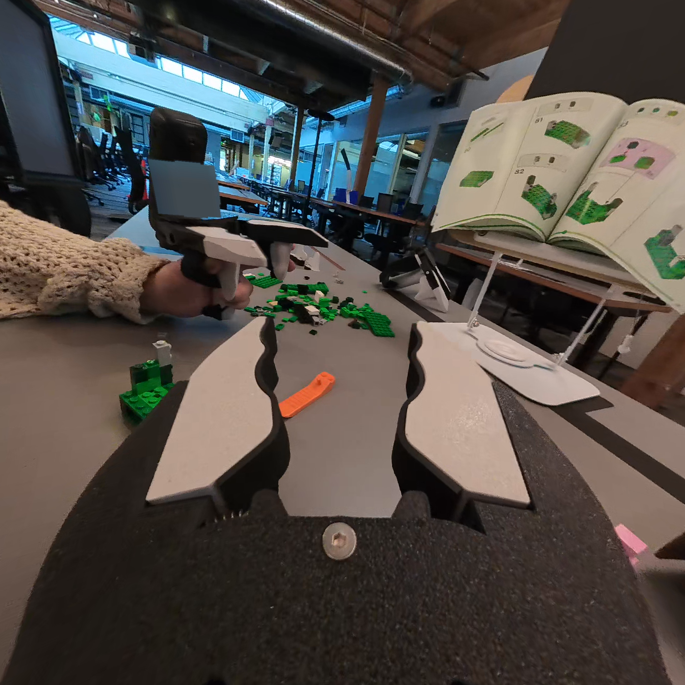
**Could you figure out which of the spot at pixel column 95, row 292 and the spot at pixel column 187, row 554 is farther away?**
The spot at pixel column 95, row 292.

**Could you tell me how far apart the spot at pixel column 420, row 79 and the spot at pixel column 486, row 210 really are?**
Approximately 5.769 metres.

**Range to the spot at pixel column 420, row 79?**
Approximately 4.466 metres.

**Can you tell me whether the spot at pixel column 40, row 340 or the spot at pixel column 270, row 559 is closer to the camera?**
The spot at pixel column 270, row 559.

